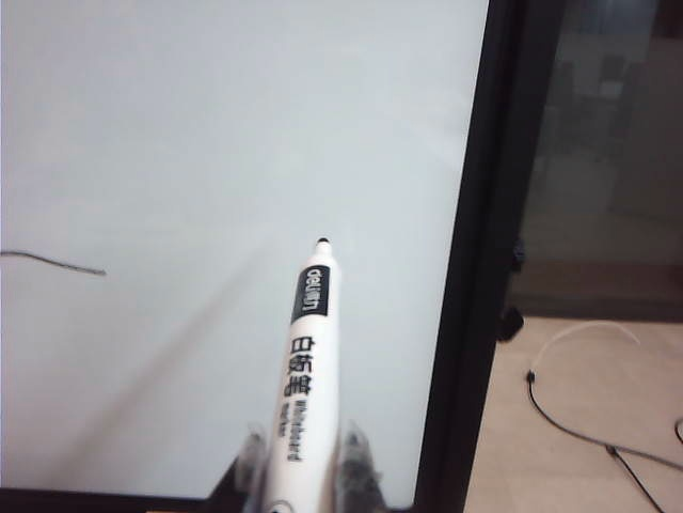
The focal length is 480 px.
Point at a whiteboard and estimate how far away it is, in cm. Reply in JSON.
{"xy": [188, 141], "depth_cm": 29.3}
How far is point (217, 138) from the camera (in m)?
0.29
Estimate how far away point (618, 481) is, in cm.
136.1
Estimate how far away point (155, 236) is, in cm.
31.3
